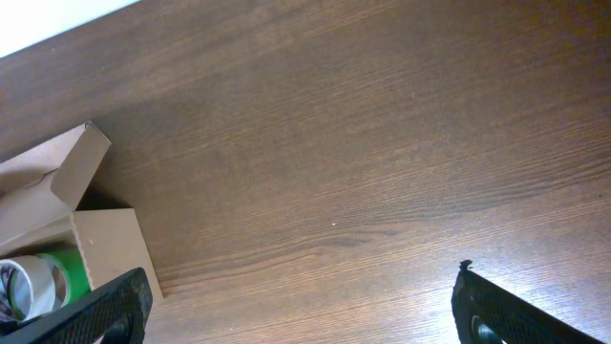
<question>the camera and the spot at pixel 89,139 less than 290 mm apart?
a: Yes b: No</question>
<answer>b</answer>
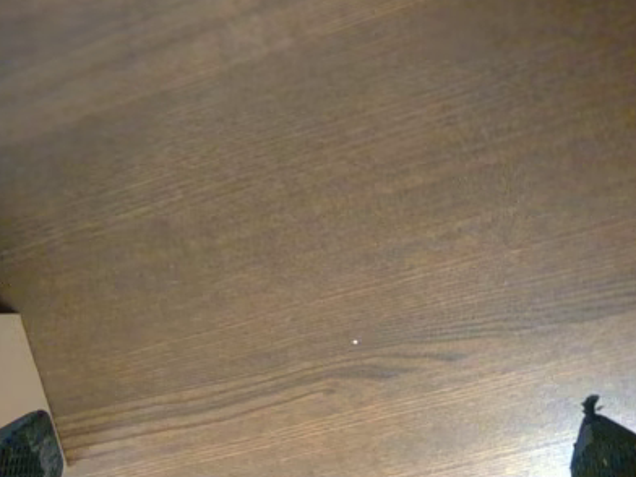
<question>the camera and the spot at pixel 283,25 less than 200 mm apart?
a: Yes b: No</question>
<answer>b</answer>
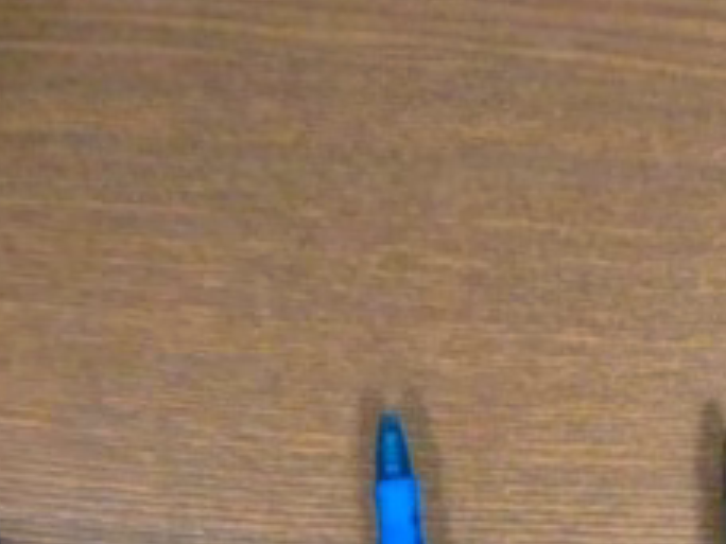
<question>the camera and the spot at pixel 441,405 less than 200 mm apart?
a: No b: Yes</question>
<answer>a</answer>
